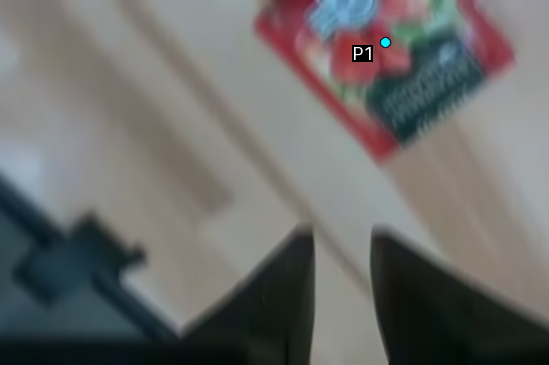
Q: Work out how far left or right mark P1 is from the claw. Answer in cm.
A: From here, 2.0 cm right.
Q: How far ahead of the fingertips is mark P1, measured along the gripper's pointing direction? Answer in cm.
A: Estimated 7.3 cm.
